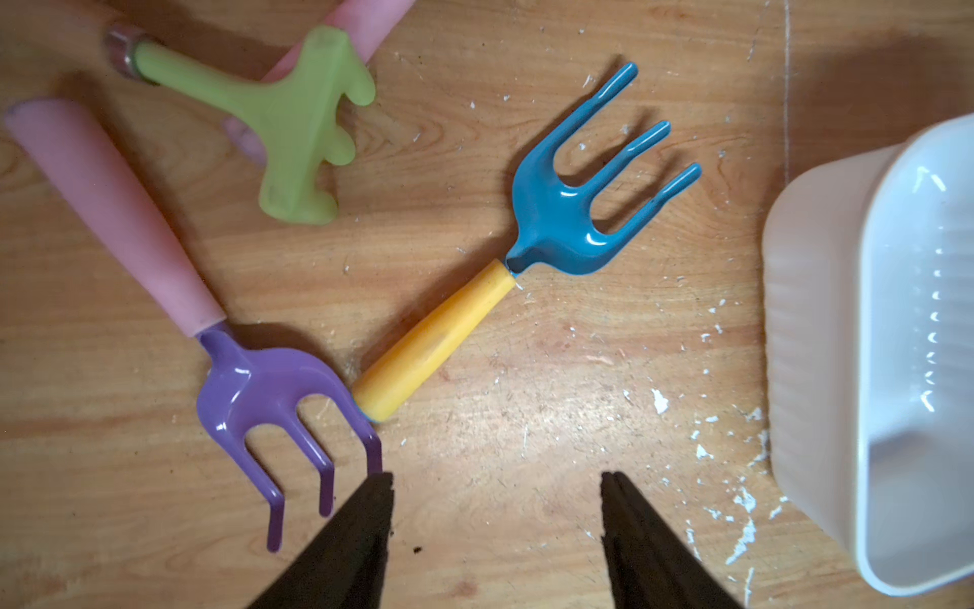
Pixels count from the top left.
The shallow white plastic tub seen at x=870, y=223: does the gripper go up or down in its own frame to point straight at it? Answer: To aim directly at the shallow white plastic tub seen at x=870, y=223, the end effector must shift, in its own frame, up.
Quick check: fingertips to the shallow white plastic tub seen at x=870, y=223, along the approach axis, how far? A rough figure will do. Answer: 9 centimeters in the pointing direction.
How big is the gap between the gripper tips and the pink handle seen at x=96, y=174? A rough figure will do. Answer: The fingertips are 20 centimeters from the pink handle seen at x=96, y=174.
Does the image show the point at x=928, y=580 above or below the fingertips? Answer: In the image, the point at x=928, y=580 is below the fingertips.
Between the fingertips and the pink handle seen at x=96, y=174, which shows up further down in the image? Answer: In the image, the fingertips appear further down.
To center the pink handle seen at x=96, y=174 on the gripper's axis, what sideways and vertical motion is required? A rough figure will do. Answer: The sideways and vertical offset from the gripper's axis to the pink handle seen at x=96, y=174 is 17 centimeters to the left and 7 centimeters up.
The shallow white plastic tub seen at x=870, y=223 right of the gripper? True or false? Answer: true
